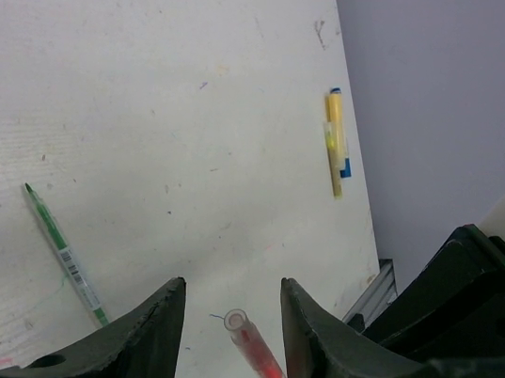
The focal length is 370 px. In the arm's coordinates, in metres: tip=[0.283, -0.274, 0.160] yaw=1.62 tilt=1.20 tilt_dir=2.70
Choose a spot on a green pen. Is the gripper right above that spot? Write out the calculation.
Green pen: pixel (65, 253)
Going straight down, the gripper lands at: (70, 276)
Error right in the picture ~ -0.004 m
Error up in the picture ~ 0.015 m
Picture right, in the arm's axes = (cos(yaw), sin(yaw)) = (cos(1.62), sin(1.62)) = (-0.049, 0.999)
Picture up, in the arm's axes = (-sin(yaw), cos(yaw)) = (-0.999, -0.049)
Move = error right * picture right + error up * picture up = -0.004 * (-0.049, 0.999) + 0.015 * (-0.999, -0.049) = (-0.015, -0.005) m
Goal = tip + move = (0.283, -0.274) + (-0.015, -0.005) = (0.268, -0.279) m
Length of the move = sqrt((-0.015)**2 + (-0.005)**2) = 0.016 m
Lined up (within 0.02 m)? 0.016 < 0.02, so yes
